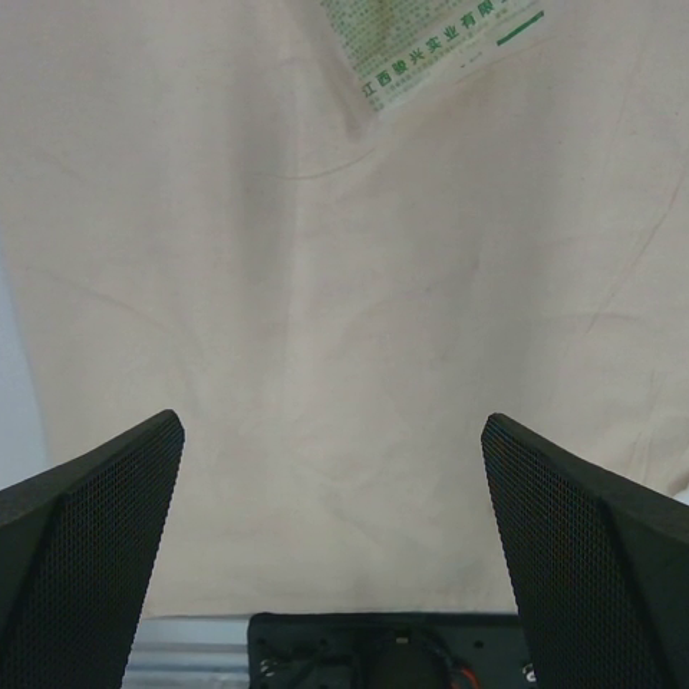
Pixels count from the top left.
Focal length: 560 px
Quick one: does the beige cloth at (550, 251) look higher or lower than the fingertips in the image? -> higher
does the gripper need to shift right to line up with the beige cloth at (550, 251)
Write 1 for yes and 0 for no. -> 1
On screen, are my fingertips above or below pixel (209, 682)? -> above
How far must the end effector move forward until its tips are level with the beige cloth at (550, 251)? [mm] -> 137 mm
